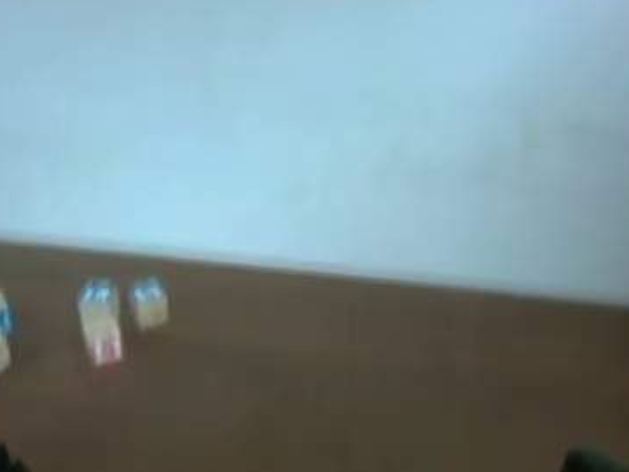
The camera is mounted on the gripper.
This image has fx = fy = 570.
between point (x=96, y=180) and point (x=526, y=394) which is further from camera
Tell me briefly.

Looks like point (x=96, y=180).

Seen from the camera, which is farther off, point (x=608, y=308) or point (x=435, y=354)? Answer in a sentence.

Point (x=608, y=308) is further.

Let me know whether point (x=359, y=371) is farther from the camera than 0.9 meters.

no

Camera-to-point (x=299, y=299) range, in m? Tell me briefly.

Around 0.616 meters.

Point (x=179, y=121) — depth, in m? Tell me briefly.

Depth: 0.603 meters.

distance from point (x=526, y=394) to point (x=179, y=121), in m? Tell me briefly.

Looks like 0.434 meters.

